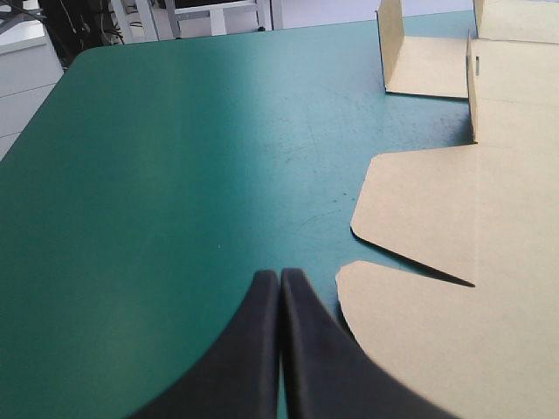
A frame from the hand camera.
Along the camera's viewing axis, pixel 197,267 is 344 mm out.
The scene depth at pixel 305,119 is 497 mm.
Relative to the camera, pixel 524,389 sits at a depth of 255 mm.
